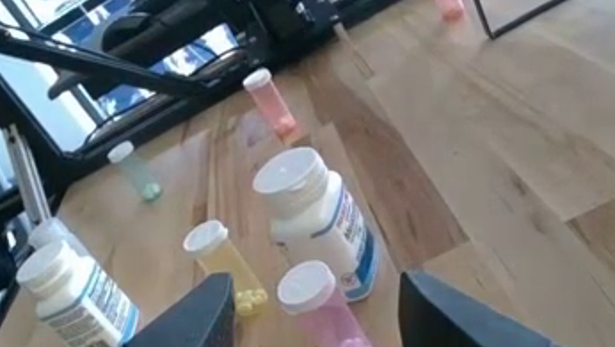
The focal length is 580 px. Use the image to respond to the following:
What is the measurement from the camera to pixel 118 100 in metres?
0.871

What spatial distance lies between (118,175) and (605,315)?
1.900ft

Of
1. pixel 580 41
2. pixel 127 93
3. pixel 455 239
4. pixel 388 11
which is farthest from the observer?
pixel 127 93

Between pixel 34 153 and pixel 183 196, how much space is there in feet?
0.978

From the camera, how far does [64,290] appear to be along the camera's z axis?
35.6cm

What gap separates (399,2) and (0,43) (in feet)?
1.576

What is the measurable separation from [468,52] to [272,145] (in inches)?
7.59

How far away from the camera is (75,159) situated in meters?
0.753

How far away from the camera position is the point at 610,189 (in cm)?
30.8

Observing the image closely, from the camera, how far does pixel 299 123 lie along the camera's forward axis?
0.562 metres

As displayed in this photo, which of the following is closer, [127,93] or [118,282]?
[118,282]

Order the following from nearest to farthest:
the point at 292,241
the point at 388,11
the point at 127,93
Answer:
the point at 292,241 → the point at 388,11 → the point at 127,93

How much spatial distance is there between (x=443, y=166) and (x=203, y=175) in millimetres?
268

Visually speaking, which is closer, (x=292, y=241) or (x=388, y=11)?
(x=292, y=241)

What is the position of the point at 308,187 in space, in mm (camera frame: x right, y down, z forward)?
(0, 7, 288)

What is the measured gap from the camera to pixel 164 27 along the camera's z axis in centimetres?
101.4

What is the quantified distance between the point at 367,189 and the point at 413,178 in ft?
0.114

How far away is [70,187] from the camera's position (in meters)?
0.748

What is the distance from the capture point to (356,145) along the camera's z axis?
1.547ft

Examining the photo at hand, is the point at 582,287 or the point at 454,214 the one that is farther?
the point at 454,214

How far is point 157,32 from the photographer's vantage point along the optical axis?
101.0 centimetres

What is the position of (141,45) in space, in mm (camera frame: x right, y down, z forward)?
(-295, -226, 1010)

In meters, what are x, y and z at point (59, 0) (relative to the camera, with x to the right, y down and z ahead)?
(-1.489, -1.033, 3.388)
